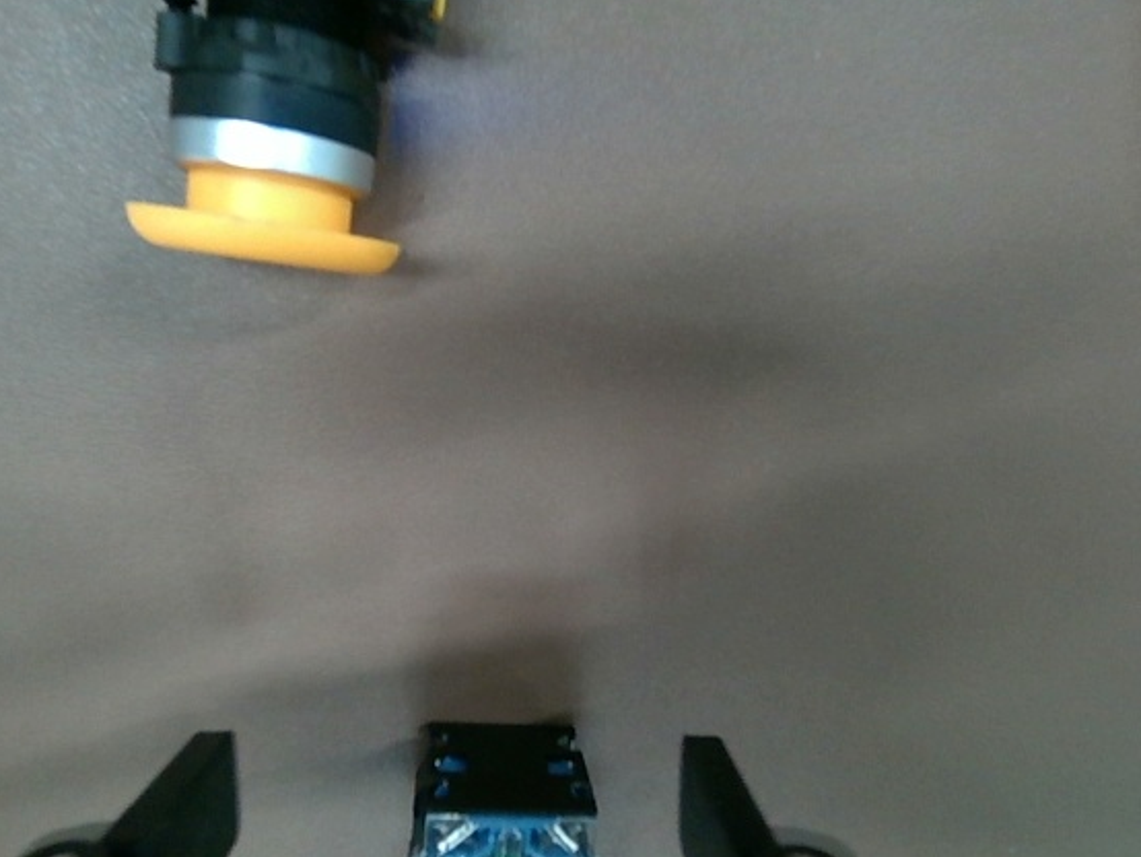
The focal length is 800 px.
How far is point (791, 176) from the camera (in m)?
0.142
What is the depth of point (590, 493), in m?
0.157
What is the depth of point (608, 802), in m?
0.180
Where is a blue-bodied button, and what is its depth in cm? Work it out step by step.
Pixel: (505, 847)
Opposite edges: (410, 840), (590, 840)
Size in pixels = 590 - 410 = 180 px
True size ≈ 3.4 cm
Depth = focal length * true size / size in pixels = 800 * 3.4 / 180 = 15.1 cm
